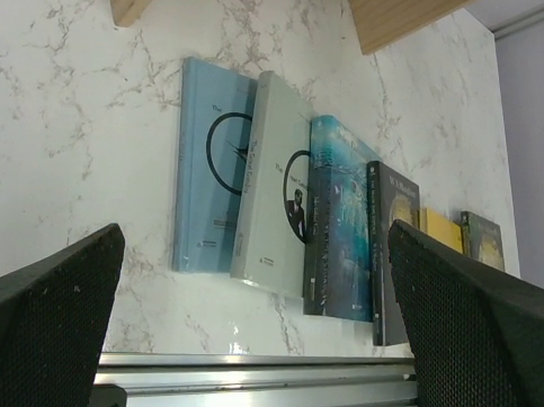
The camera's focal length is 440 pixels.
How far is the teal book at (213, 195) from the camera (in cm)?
45.9
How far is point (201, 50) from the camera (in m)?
0.48
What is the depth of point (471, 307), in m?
0.09
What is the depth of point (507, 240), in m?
0.85
